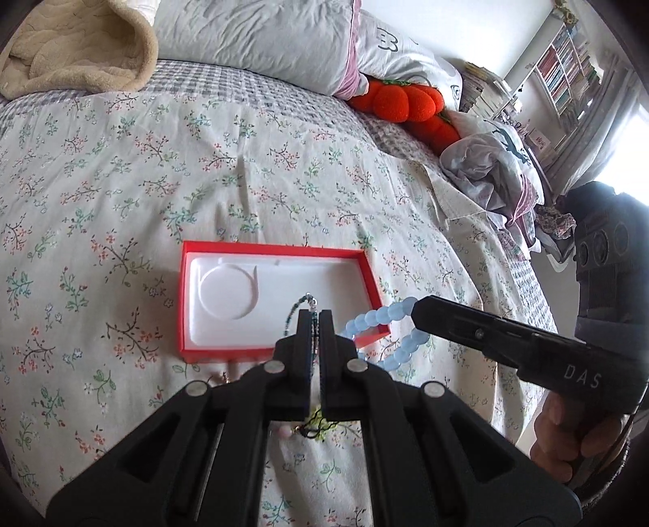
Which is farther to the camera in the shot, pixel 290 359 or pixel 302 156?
pixel 302 156

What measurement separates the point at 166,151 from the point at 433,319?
0.39 metres

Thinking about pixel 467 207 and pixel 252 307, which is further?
pixel 467 207

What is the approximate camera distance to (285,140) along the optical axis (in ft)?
1.30

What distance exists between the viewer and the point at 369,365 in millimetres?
77

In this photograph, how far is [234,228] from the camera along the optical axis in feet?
0.89

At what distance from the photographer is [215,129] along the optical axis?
339mm

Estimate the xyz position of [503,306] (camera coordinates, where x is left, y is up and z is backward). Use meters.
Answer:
(-0.391, -0.104, -0.396)

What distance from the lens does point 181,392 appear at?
6.3 cm

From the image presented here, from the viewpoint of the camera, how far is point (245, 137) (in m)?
0.36

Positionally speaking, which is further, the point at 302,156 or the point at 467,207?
the point at 467,207

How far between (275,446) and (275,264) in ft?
0.56

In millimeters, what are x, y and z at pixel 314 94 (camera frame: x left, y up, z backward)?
(-2, 464, -614)

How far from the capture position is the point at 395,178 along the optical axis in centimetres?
51.8

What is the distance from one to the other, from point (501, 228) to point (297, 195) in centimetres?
55.4

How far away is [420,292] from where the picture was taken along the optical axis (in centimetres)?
35.4

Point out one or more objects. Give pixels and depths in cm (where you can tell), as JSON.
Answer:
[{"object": "thin dark beaded chain", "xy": [295, 307]}, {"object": "red box", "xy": [280, 255], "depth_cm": 23.0}]

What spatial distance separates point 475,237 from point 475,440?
1.867 ft
